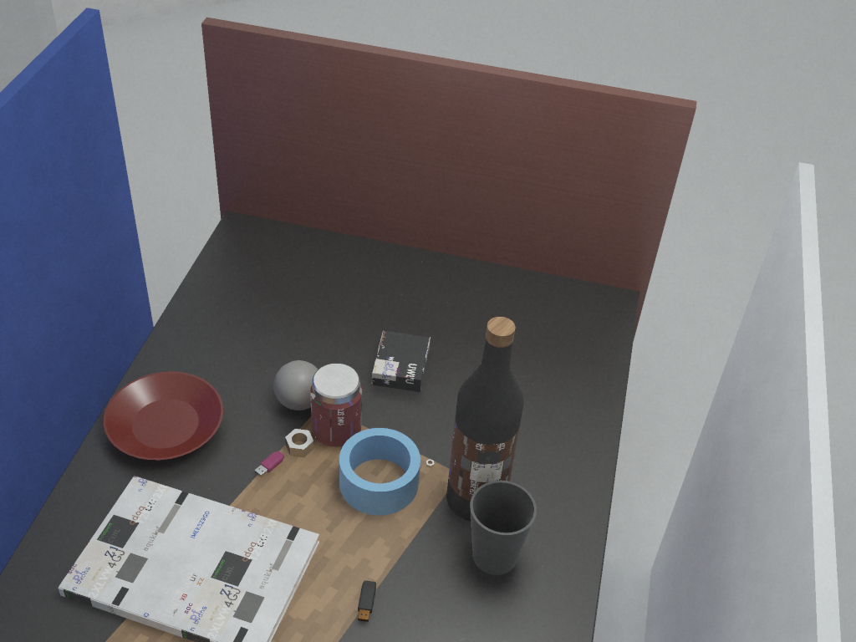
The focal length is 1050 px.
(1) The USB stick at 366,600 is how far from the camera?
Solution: 4.0 feet
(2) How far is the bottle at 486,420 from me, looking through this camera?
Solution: 3.9 feet
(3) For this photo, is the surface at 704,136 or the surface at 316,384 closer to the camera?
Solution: the surface at 316,384
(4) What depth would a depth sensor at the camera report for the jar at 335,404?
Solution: 4.3 feet
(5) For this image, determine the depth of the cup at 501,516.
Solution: 4.1 feet
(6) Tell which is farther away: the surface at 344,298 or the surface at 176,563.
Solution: the surface at 344,298
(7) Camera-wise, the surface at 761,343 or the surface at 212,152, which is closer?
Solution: the surface at 761,343
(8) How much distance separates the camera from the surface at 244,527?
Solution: 4.1 feet
